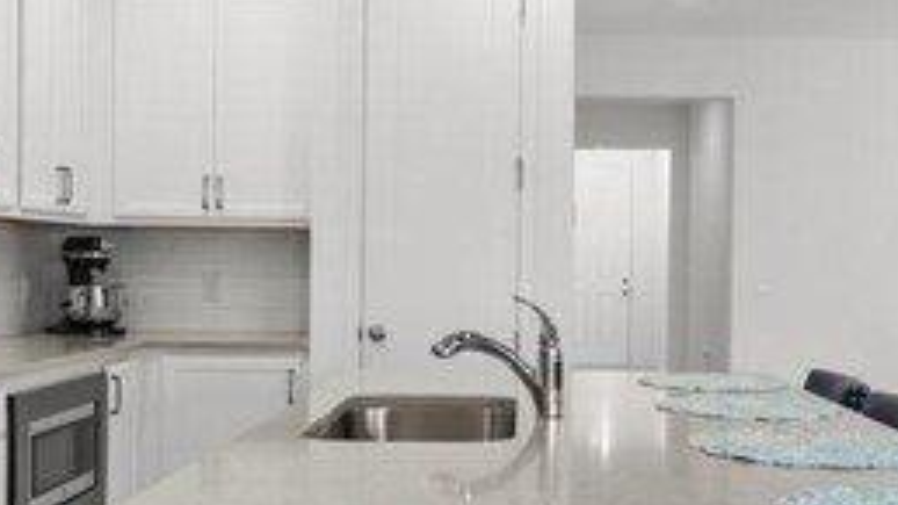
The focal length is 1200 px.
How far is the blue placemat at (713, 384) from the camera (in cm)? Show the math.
Edges: (640, 383), (785, 383)
Actual span: about 35.7 cm
Span in the image = 785 - 640 = 145 px
Distance from the camera = focal length * actual span / span in the image = 1200 * 35.7 / 145 = 295.4 cm
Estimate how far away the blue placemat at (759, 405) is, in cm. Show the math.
Edges: (660, 409), (837, 407)
Actual span: about 36.1 cm
Span in the image = sqrt((837 - 660)^2 + (409 - 407)^2) = 177 px
Distance from the camera = focal length * actual span / span in the image = 1200 * 36.1 / 177 = 244.7 cm
